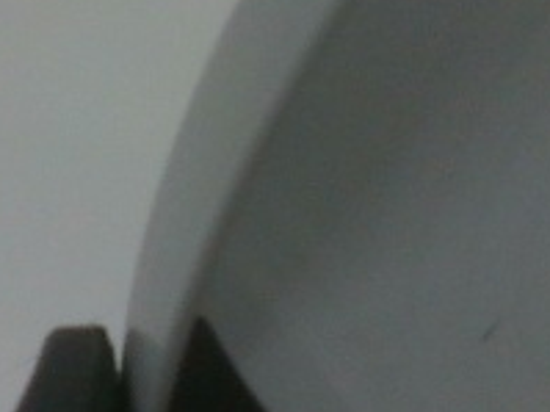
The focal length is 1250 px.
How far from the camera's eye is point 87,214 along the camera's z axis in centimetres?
24.6

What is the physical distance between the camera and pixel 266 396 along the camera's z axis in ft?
0.456

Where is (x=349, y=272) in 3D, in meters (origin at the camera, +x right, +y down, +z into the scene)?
(0.007, 0.007, 0.130)

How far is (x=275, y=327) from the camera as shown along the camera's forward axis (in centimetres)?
13.0

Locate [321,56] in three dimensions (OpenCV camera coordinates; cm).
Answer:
(0.4, -1.3, 11.4)

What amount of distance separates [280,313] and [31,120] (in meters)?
0.120

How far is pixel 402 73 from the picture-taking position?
0.117 meters

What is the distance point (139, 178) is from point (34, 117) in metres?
0.025

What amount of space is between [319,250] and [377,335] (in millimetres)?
16

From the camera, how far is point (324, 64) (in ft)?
0.373

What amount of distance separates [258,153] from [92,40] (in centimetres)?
5.9

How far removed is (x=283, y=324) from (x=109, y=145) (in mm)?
119

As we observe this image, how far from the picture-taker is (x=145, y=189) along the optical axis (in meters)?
0.248

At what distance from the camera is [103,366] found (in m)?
0.107

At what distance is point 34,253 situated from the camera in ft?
0.806

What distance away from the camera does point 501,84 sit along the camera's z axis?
0.405 ft

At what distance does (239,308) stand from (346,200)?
0.015m

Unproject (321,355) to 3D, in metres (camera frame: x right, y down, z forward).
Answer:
(0.005, 0.016, 0.136)
